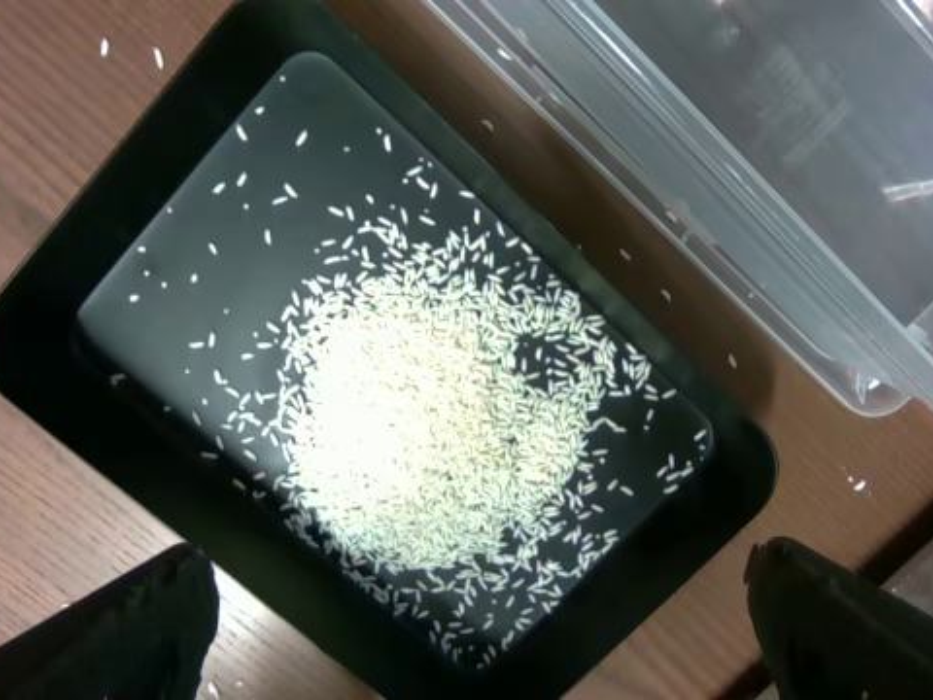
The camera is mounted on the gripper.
side shift to align with the black tray seen at (55,349)	left: 18 cm
depth reading for the black tray seen at (55,349)	26 cm
